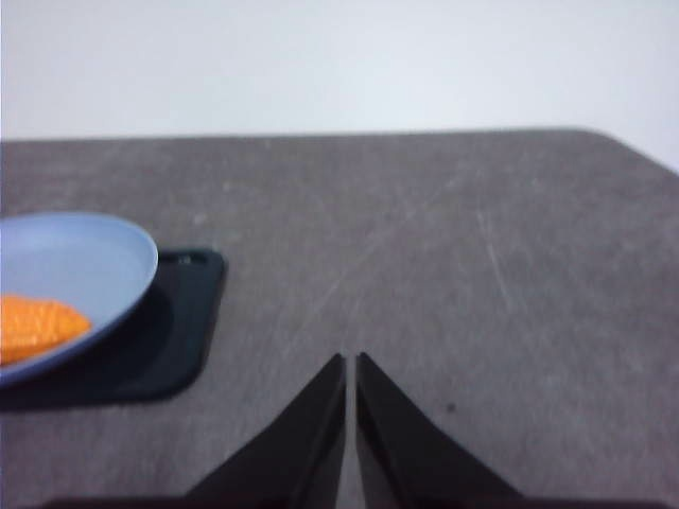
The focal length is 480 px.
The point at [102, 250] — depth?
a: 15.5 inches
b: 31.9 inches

a

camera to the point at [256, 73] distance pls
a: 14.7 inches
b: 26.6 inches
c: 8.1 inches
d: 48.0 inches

b

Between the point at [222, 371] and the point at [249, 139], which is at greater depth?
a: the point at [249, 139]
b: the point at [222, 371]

a

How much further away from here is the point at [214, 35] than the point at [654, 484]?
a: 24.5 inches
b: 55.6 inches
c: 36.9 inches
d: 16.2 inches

d

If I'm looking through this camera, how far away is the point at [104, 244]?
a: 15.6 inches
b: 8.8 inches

a

